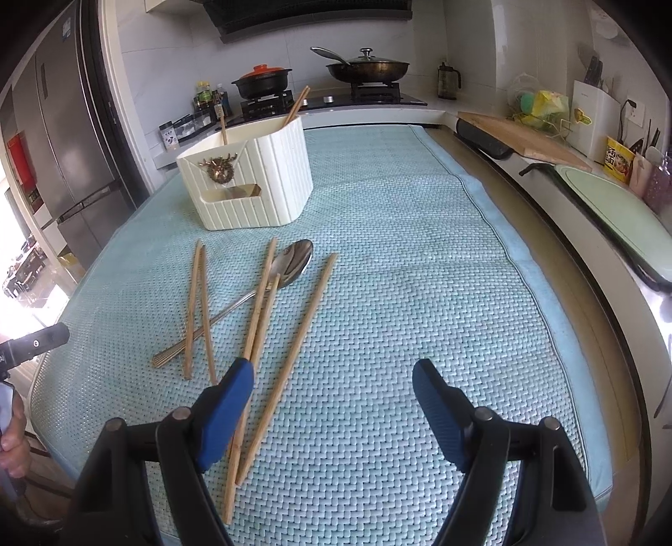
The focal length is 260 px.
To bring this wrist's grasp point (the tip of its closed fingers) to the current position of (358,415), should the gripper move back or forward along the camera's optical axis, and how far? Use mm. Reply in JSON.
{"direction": "forward", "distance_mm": 38}

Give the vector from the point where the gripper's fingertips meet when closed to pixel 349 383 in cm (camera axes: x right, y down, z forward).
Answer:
(1.2, 3.4, 5.6)

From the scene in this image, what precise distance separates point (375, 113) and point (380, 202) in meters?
0.494

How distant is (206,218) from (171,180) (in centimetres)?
46.1

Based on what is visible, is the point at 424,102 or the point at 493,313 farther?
the point at 424,102

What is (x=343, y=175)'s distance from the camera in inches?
16.83

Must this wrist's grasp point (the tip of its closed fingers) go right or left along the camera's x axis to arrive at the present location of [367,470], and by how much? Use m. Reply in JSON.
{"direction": "right", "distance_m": 0.022}

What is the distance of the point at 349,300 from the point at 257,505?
192 millimetres

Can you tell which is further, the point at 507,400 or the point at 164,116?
the point at 164,116

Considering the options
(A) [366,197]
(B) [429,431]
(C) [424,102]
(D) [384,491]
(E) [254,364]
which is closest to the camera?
(D) [384,491]

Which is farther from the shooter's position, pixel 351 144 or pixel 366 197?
pixel 351 144

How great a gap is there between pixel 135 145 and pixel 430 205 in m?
0.979

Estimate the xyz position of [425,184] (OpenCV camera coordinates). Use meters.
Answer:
(0.148, -0.167, 0.366)

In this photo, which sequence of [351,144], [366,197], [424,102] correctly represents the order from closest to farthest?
1. [366,197]
2. [351,144]
3. [424,102]

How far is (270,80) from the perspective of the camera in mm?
736

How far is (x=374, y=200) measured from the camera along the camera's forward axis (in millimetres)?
355

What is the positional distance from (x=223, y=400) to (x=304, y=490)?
0.366ft

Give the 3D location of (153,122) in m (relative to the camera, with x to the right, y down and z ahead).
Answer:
(-0.705, -0.660, 0.666)

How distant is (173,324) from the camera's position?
0.799 ft

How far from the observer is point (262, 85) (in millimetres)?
745

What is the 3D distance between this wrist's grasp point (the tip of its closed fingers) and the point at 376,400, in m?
0.069

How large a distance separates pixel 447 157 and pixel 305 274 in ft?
1.417

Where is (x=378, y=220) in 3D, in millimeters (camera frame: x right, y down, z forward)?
(59, -89, 319)

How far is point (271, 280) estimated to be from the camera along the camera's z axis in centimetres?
25.7

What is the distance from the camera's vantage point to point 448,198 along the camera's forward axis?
1.134 feet

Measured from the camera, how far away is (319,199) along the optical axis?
14.90 inches

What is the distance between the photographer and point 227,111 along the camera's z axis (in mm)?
1016
